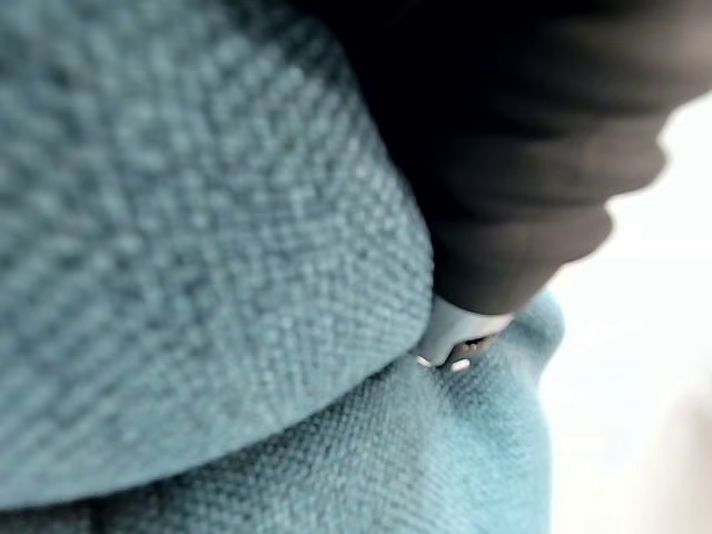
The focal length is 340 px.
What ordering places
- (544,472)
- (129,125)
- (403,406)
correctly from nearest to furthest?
1. (129,125)
2. (403,406)
3. (544,472)

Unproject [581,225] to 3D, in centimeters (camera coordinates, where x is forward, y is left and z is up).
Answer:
(6.1, -3.8, 0.9)

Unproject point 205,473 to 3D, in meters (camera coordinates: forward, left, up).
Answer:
(0.066, 0.031, -0.038)

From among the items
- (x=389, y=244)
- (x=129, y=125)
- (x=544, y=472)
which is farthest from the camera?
(x=544, y=472)

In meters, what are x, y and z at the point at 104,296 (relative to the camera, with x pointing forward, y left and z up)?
(0.044, 0.034, -0.003)

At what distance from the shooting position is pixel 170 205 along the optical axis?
0.045 metres

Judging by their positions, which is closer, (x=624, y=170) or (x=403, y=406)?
(x=624, y=170)

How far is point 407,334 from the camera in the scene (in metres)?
0.079

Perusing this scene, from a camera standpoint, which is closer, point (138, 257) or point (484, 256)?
point (138, 257)

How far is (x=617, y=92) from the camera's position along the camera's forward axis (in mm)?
46

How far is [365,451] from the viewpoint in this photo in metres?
0.076

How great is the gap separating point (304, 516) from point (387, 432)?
0.024m

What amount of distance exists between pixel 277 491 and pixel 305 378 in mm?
23

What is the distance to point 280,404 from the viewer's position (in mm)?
65

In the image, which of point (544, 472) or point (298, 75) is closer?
point (298, 75)

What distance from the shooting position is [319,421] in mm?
75

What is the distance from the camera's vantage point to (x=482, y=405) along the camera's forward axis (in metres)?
0.099

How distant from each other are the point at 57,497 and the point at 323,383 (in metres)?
0.045

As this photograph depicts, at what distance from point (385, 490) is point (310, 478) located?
0.018 metres

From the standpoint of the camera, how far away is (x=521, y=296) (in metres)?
0.072

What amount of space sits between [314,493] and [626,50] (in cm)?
8.8

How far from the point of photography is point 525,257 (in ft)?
0.210
